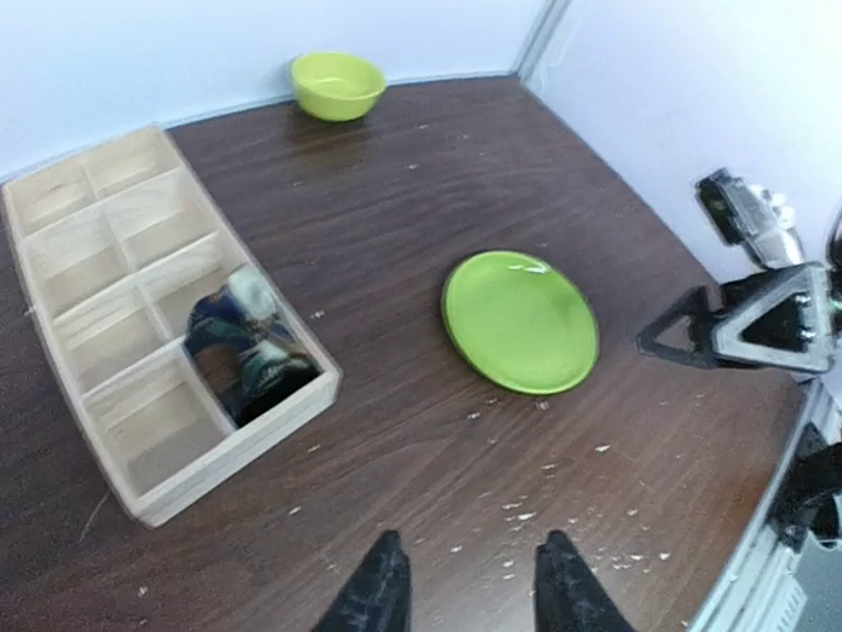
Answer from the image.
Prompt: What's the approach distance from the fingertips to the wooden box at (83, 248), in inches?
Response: 9.3 inches

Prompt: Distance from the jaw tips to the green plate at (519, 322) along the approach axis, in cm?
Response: 34.0 centimetres

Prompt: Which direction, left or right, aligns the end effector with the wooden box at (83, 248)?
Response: left

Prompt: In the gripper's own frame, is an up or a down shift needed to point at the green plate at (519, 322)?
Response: down

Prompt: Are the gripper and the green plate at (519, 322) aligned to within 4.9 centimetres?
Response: no

